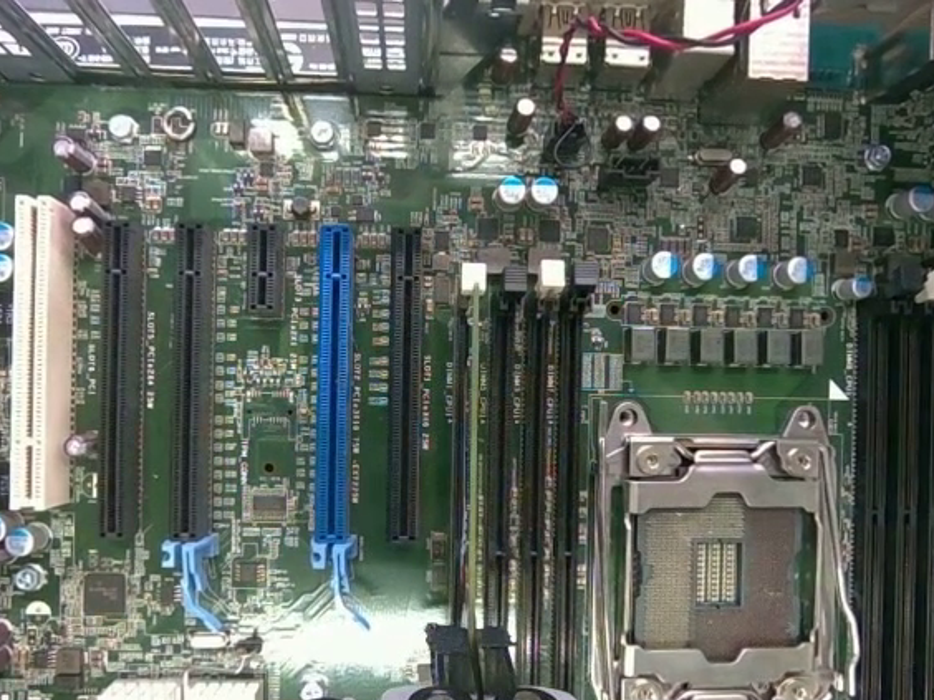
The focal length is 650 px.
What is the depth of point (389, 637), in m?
0.195
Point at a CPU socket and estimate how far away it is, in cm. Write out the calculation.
Pixel: (716, 570)
Edge pixels: (592, 569), (844, 574)
Apparent span = √((844 − 592)² + (574 − 569)²) = 252 px
True span ≈ 7.7 cm
Depth = focal length × true span ÷ apparent span = 650 × 7.7 ÷ 252 = 19.9 cm
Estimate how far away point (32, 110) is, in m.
0.190
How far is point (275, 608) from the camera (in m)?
0.193
